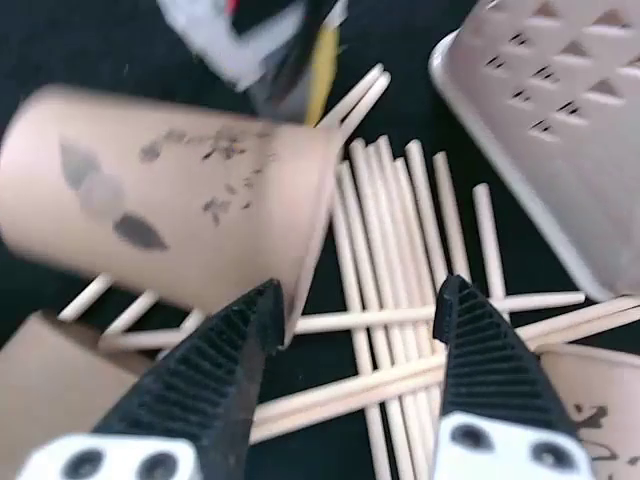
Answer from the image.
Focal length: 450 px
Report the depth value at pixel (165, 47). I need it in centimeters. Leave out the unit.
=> 19.7
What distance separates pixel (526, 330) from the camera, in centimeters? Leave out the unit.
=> 19.2
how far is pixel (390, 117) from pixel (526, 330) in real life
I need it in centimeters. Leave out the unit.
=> 10.9
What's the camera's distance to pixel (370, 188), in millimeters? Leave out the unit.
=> 195
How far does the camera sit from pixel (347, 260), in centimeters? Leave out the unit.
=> 18.8
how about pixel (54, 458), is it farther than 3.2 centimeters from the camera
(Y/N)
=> Y
